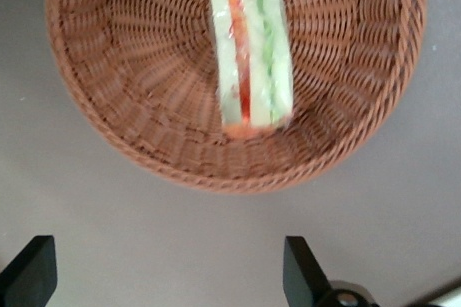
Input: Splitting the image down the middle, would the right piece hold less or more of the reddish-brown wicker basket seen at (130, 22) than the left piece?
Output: Less.
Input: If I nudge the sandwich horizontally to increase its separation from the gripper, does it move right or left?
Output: Right.
